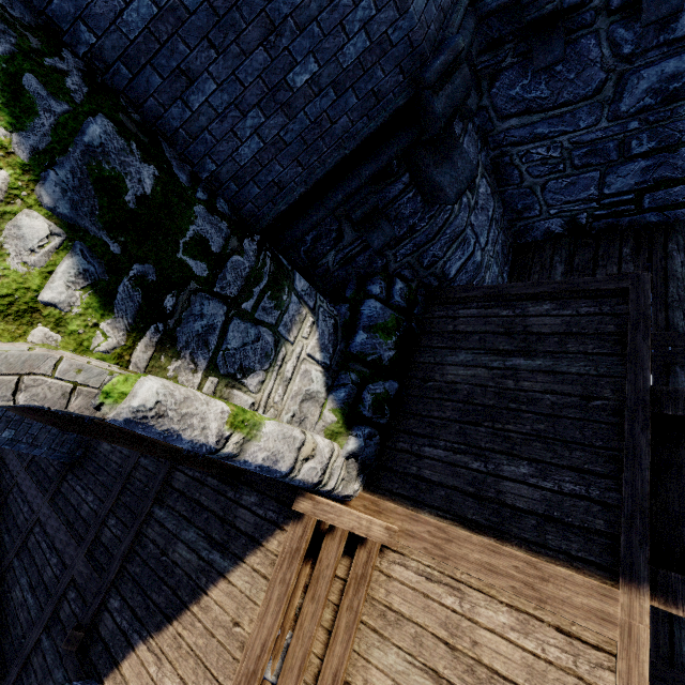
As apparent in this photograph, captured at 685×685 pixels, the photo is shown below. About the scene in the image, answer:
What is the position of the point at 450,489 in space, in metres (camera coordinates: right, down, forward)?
(1.08, 1.48, 3.44)

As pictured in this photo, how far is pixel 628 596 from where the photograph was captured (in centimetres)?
242

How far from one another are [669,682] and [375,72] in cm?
627

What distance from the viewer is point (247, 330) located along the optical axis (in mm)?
3051

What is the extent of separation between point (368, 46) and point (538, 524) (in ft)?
13.5

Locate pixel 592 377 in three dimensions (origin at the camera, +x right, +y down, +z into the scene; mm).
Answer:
(2373, 330, 3252)

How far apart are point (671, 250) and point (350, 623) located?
6812 millimetres

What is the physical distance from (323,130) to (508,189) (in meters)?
4.44

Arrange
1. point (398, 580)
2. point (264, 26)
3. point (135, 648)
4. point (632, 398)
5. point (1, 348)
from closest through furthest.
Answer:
1. point (1, 348)
2. point (264, 26)
3. point (632, 398)
4. point (398, 580)
5. point (135, 648)

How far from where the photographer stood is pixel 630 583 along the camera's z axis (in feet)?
8.02

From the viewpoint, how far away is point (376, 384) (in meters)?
4.06

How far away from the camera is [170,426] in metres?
2.31

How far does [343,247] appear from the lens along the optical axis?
4.23 metres

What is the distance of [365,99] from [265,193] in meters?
1.14

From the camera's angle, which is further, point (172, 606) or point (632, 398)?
point (172, 606)

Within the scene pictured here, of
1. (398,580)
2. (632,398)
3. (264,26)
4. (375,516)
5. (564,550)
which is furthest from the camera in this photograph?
(375,516)

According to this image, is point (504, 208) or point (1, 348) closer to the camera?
point (1, 348)

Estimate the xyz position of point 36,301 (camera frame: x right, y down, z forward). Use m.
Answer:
(-1.74, -0.23, 1.95)

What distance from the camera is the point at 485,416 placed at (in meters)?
3.61

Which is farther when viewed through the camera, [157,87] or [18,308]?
[157,87]

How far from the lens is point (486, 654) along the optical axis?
270 cm

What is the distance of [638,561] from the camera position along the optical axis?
248 centimetres

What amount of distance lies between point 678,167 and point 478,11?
359 cm
